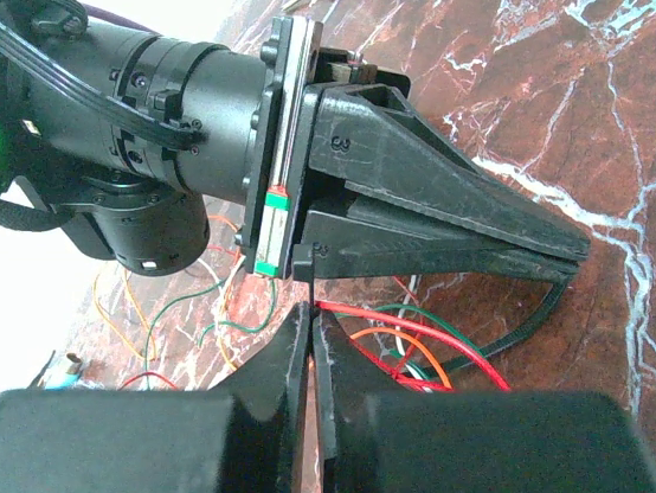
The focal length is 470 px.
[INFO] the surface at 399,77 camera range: 0.245 m.
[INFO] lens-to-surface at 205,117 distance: 0.157 m.
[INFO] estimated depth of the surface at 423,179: 0.126 m.
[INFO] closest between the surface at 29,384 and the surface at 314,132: The surface at 314,132.
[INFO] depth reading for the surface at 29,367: 0.601 m.
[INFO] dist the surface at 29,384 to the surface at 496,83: 0.666 m.
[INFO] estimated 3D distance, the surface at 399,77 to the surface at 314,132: 0.135 m.
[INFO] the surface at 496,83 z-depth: 0.227 m.
